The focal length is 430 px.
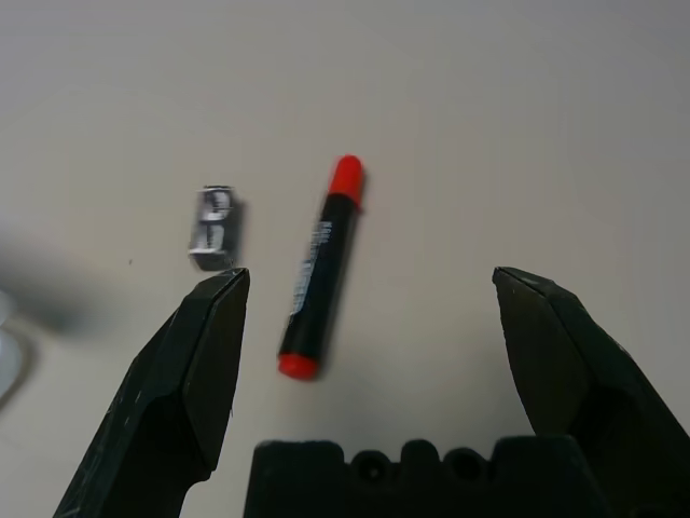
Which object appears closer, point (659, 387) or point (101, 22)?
point (659, 387)

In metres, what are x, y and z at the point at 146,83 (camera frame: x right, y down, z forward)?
(-0.125, -0.113, 0.274)

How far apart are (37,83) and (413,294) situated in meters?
0.273

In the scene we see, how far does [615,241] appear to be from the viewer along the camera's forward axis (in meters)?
0.219

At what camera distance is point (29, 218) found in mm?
219

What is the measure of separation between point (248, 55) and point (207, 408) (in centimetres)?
26.9

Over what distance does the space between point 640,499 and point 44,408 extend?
0.199m

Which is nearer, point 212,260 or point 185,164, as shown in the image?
point 212,260

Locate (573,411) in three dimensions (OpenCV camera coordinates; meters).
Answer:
(0.045, 0.029, 0.080)

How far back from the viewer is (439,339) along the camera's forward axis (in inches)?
7.48

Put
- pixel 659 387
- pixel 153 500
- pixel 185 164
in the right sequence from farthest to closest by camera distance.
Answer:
pixel 185 164, pixel 659 387, pixel 153 500

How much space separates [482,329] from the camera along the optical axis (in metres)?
0.193

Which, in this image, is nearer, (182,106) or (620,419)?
(620,419)

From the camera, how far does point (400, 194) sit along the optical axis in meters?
0.232

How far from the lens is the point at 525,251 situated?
0.215 meters

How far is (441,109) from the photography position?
26.8cm

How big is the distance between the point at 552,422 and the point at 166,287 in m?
0.171

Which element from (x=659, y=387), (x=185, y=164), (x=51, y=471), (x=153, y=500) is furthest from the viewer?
(x=185, y=164)

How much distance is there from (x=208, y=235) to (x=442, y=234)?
0.116 meters

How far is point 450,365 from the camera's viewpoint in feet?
0.604

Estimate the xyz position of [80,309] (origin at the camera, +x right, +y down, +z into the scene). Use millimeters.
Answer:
(-119, 24, 195)

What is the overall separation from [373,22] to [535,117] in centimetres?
14.0

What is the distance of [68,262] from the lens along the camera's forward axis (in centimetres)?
20.7
